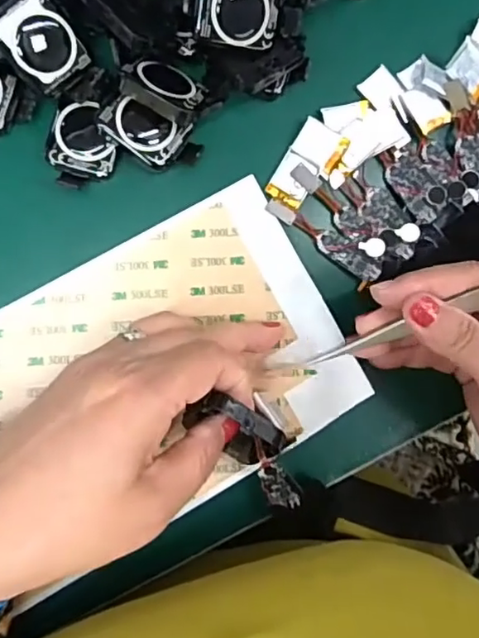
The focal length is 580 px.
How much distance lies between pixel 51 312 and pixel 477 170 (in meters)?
0.220

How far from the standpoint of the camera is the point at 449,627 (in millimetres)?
205

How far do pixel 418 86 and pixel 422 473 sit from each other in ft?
0.879

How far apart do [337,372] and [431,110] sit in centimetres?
14.2

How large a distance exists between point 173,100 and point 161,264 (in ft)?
0.252

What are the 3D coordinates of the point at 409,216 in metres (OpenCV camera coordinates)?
(0.086, -0.052, 0.286)

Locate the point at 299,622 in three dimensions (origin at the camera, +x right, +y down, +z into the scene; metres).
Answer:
(0.020, 0.101, 0.203)

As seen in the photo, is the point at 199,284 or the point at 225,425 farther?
the point at 199,284

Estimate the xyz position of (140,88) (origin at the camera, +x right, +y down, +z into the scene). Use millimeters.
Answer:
(-44, -103, 251)

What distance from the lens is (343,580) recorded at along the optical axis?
212 millimetres

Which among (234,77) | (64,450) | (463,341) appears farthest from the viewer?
(234,77)

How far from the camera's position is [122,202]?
28.3 cm

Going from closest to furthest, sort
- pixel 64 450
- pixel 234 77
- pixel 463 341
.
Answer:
pixel 64 450
pixel 463 341
pixel 234 77

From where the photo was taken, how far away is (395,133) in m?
0.282

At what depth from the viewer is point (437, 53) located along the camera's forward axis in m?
0.285

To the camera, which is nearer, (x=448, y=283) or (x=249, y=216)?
(x=448, y=283)

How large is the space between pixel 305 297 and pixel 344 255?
2.9 cm

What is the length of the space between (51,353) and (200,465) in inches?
3.67

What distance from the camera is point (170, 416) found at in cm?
22.2

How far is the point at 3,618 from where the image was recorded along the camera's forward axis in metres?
0.260

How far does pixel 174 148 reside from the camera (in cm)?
27.0

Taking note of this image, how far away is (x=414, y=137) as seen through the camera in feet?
0.940
